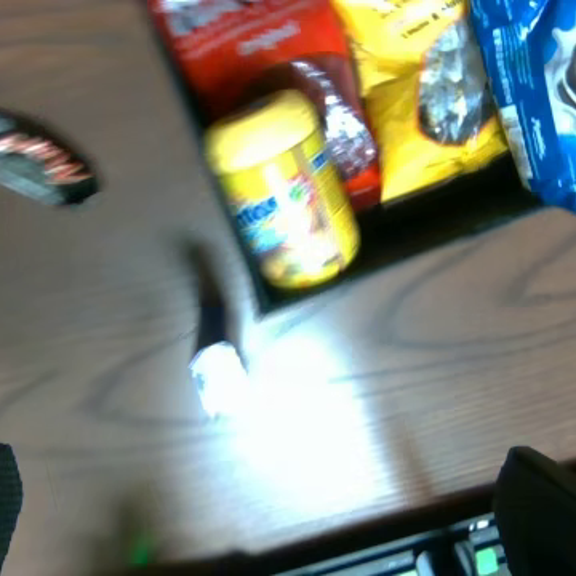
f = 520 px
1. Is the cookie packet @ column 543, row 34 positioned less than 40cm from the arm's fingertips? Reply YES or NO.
YES
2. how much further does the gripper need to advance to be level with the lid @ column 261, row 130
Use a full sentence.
Measured along the approach axis, the fingertips are short of the lid @ column 261, row 130 by 175mm.
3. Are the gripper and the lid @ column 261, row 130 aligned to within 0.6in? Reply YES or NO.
NO
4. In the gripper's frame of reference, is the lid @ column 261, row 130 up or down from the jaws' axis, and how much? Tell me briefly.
You'd move 32mm up.
